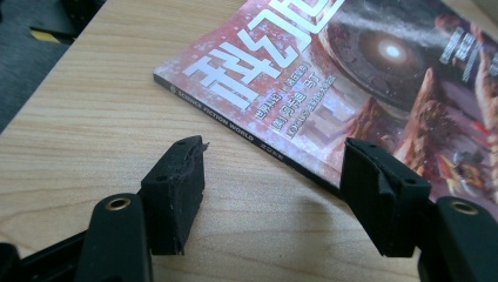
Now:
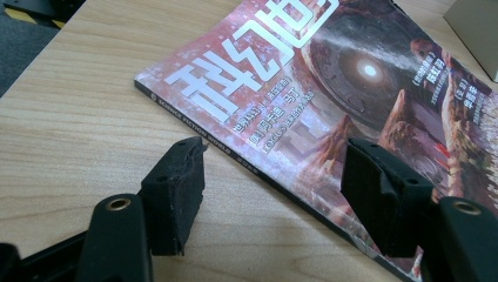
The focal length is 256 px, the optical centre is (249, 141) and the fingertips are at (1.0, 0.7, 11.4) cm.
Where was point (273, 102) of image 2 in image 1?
[293, 88]
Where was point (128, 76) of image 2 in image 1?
[148, 72]
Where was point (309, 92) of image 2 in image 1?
[330, 76]
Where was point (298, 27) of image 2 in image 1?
[314, 13]
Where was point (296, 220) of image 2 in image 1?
[327, 205]
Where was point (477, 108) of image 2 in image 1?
out of view
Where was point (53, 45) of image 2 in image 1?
[75, 47]
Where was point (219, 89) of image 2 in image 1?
[237, 78]
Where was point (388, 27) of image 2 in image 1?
[409, 5]
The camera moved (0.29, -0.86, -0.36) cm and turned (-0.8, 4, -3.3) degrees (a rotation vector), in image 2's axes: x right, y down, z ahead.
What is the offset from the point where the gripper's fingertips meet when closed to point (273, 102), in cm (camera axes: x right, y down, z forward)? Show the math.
In image 1: (293, 88)
Lens distortion: small
Corrected for the turn = (293, 88) rotated by (0.8, -4, 3.3) degrees = (278, 87)
Parallax in y = 87 - 102 = -15 px
Pixels from centre = 87 - 141 = -54 px
Depth = (focal length * move down - pixels from centre * move ahead) / parallax = (256 * (-0.86) - (-54) * (-0.36)) / (-15) = (-220.16 - 19.44) / (-15) = -239.6 / (-15) = 16.0 cm
Right of the camera = (x - centre x) * depth / focal length = (273 - 249) * 16.0 / 256 = 1.5 cm
Down from the camera = (y - centre y) * depth / focal length = (102 - 141) * 16.0 / 256 = -2.4 cm
Offset = (right, down, depth) - fingertips = (1.5, -2.4, 16.0) - (1.0, 0.7, 11.4) = (0.5, -3.1, 4.6) cm
Would the fingertips close on that exact spot? no
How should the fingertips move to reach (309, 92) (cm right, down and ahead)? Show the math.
In image 1: (330, 76)
Lens distortion: small
Corrected for the turn = (330, 76) rotated by (0.8, -4, 3.3) degrees = (315, 78)
Parallax in y = 78 - 92 = -14 px
Pixels from centre = 78 - 141 = -63 px
Depth = (focal length * move down - pixels from centre * move ahead) / parallax = (256 * (-0.86) - (-63) * (-0.36)) / (-14) = (-220.16 - 22.68) / (-14) = -242.84 / (-14) = 17.3 cm
Right of the camera = (x - centre x) * depth / focal length = (309 - 249) * 17.3 / 256 = 4.1 cm
Down from the camera = (y - centre y) * depth / focal length = (92 - 141) * 17.3 / 256 = -3.3 cm
Offset = (right, down, depth) - fingertips = (4.1, -3.3, 17.3) - (1.0, 0.7, 11.4) = (3.1, -4.0, 5.9) cm
Would the fingertips close on that exact spot? no
